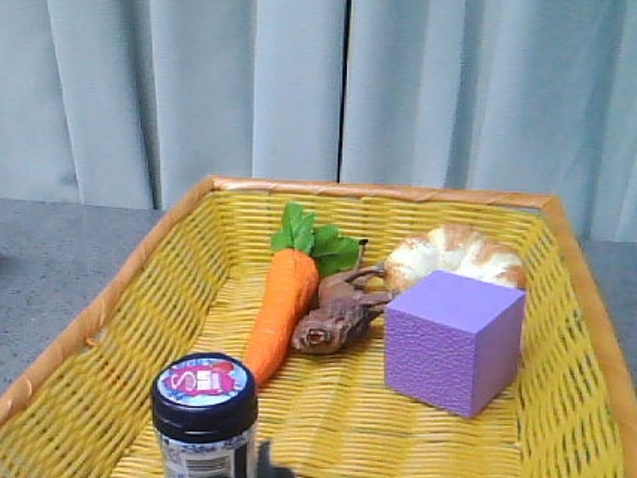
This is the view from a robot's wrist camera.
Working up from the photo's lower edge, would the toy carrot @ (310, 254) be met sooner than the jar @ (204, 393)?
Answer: No.
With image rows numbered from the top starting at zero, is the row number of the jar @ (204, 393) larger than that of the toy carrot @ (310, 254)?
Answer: Yes.
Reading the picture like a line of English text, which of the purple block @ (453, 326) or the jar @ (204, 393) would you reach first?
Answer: The jar.
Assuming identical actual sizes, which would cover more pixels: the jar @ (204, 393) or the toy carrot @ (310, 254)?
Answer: The jar.
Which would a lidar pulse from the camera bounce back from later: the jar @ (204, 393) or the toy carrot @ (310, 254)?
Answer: The toy carrot.
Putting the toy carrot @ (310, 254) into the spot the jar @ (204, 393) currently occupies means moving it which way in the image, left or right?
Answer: Left.
